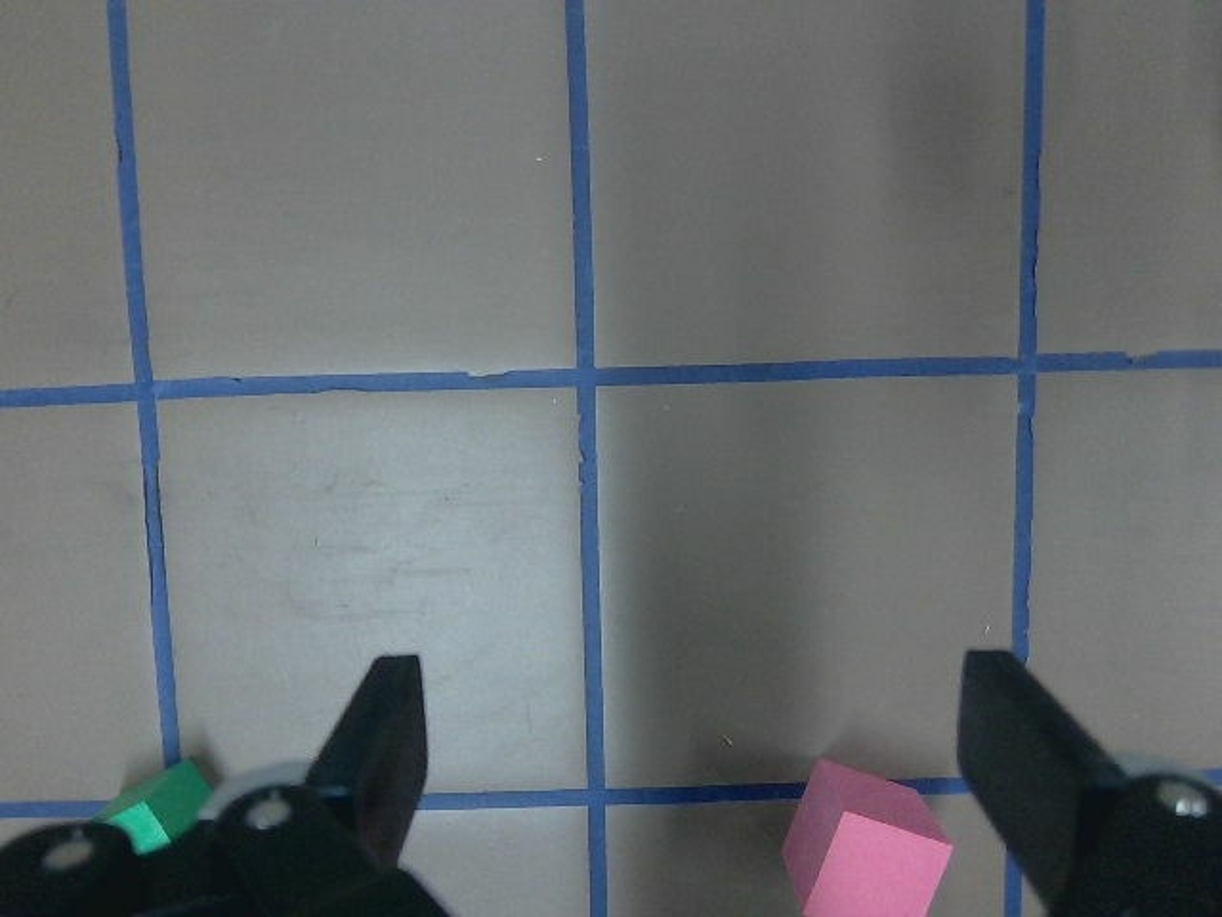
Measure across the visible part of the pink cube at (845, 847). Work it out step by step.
True size ≈ 7.9 cm
Edges: (791, 829), (939, 880)
Size in pixels = √((939 - 791)² + (880 - 829)²) = 157 px
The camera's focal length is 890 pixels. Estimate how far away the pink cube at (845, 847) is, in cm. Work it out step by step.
Depth = focal length · true size / size in pixels = 890 · 7.9 / 157 = 44.8 cm
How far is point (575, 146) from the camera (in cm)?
46.6
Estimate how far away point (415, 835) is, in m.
0.51
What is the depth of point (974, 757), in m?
0.14
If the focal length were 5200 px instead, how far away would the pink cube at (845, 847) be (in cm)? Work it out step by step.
Depth = focal length · true size / size in pixels = 5200 · 7.9 / 157 = 261.7 cm
